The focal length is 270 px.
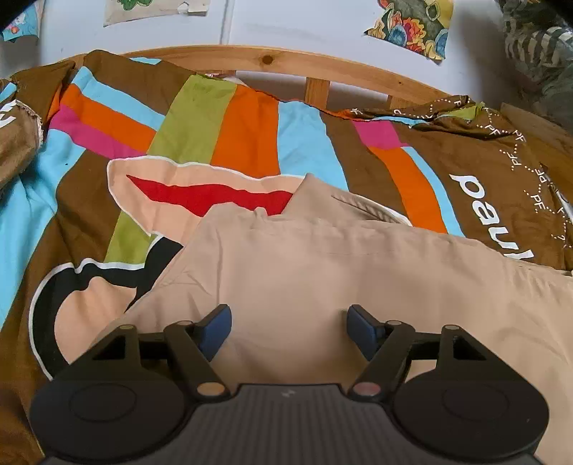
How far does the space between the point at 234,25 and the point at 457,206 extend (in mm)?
555

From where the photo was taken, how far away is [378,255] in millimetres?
172

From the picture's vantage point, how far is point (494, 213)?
0.331m

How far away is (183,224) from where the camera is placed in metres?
0.222

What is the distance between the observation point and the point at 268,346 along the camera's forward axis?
5.40 inches

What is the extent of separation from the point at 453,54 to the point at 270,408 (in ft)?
2.708

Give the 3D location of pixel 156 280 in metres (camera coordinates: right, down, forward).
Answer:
(-0.091, 0.023, 0.165)

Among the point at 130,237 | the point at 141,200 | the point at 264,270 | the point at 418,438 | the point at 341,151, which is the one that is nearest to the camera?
the point at 418,438

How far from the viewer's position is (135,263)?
0.586 ft

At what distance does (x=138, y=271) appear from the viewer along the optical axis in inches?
6.88

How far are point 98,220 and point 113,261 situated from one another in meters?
0.039

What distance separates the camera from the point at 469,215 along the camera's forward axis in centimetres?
32.2

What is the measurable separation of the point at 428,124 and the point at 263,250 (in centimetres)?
50.1

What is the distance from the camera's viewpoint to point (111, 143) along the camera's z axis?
0.719ft

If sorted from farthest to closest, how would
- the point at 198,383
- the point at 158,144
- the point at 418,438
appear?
the point at 158,144
the point at 198,383
the point at 418,438

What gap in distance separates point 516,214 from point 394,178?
24.2cm

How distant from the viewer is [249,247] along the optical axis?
0.175m

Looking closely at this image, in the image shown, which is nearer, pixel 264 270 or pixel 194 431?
pixel 194 431

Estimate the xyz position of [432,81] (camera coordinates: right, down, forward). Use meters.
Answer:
(0.374, -0.433, 0.521)

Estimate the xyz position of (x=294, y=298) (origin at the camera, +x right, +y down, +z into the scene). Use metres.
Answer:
(0.003, 0.031, 0.155)

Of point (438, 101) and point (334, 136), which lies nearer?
point (334, 136)

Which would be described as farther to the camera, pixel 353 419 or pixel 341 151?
pixel 341 151

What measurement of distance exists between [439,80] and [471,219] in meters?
0.470
